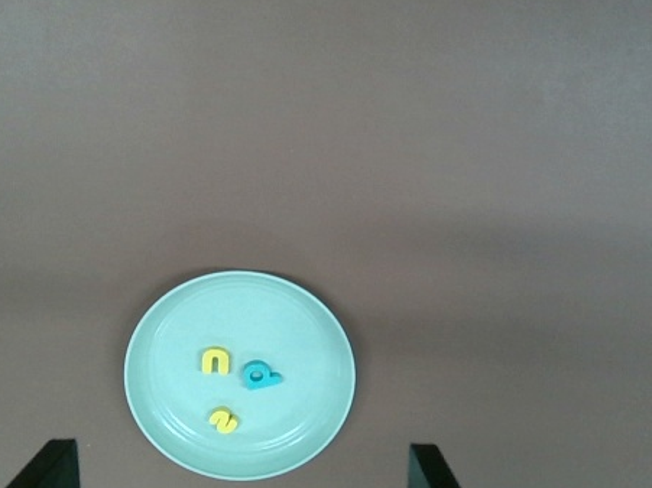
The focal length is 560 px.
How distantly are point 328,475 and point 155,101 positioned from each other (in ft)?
1.226

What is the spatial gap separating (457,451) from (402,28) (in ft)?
1.248

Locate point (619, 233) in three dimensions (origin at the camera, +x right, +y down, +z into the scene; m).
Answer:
(0.249, -0.009, 0.493)

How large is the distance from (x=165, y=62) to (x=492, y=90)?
25.9 cm

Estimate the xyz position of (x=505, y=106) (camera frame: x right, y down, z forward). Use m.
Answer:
(0.143, -0.111, 0.460)

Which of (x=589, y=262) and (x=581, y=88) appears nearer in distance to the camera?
(x=581, y=88)

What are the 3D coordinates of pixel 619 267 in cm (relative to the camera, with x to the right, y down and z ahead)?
(25.3, 2.1, 50.0)

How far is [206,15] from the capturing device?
0.426 meters

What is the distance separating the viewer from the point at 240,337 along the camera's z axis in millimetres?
486

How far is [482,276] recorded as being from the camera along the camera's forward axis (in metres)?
0.493

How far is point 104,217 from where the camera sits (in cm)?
45.6

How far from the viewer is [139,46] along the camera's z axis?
0.427 metres

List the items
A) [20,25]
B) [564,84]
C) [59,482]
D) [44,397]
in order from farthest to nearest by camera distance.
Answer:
[44,397] > [564,84] > [20,25] > [59,482]

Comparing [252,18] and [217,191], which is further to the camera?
[217,191]

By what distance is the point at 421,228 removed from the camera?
479 millimetres

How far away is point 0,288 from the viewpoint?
18.23 inches

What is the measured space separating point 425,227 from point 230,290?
174 mm

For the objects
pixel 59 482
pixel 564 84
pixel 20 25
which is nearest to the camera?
pixel 59 482

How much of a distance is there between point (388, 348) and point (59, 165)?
320 millimetres

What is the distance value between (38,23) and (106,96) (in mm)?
73

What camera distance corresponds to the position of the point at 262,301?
0.478m

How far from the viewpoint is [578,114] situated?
46.6cm

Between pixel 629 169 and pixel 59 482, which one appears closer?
pixel 59 482
